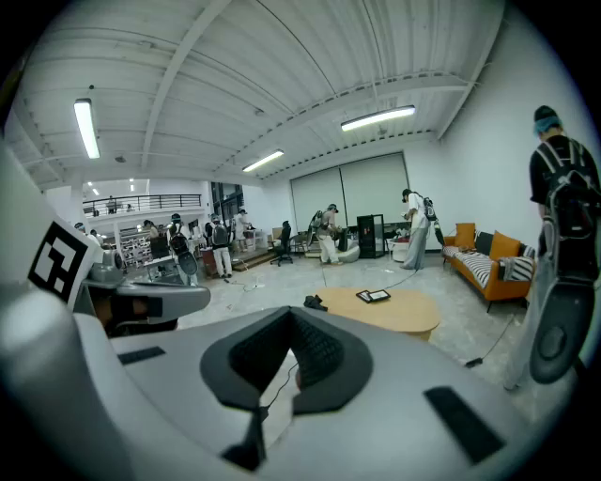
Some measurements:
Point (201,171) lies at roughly 303 centimeters from the camera.
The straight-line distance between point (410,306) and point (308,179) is 422 centimeters.
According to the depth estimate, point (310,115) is 176 centimeters from the camera.
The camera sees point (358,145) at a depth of 305 centimeters.
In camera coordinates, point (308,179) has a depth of 421 centimeters.
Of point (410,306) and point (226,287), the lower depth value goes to point (410,306).
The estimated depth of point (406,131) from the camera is 227 centimeters.
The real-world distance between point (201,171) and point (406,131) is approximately 504 centimeters.
